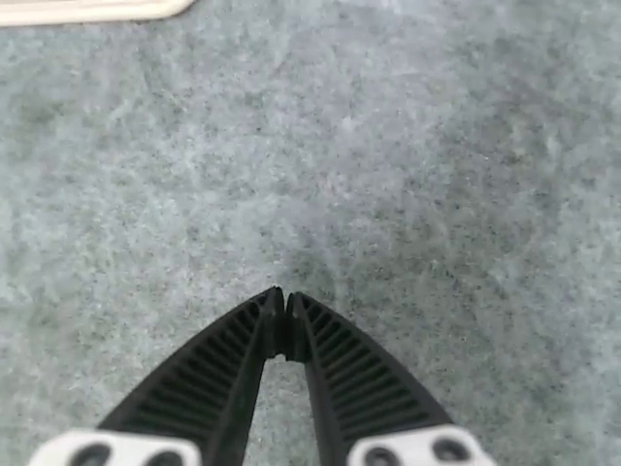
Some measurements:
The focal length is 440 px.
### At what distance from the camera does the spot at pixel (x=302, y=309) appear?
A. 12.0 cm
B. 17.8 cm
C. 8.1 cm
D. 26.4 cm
A.

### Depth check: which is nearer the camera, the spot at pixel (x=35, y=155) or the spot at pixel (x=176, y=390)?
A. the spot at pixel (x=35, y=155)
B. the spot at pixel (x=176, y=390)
B.

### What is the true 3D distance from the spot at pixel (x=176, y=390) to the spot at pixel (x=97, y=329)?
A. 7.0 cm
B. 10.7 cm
A.

